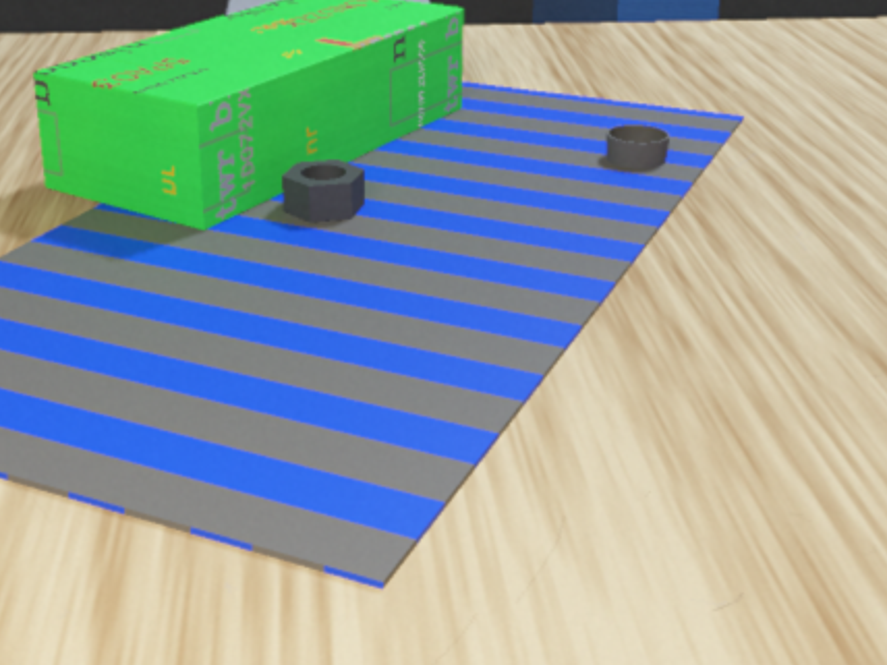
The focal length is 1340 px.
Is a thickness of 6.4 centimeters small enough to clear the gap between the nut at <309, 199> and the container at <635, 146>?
yes
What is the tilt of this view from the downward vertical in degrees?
64
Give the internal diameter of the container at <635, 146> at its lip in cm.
2.8
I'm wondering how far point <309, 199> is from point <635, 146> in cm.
16.6
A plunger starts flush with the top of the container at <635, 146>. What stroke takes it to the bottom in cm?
1.0
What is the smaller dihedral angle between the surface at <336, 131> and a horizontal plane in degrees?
90
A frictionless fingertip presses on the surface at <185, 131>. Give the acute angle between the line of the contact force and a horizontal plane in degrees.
0
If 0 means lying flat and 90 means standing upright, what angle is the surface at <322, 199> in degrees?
90
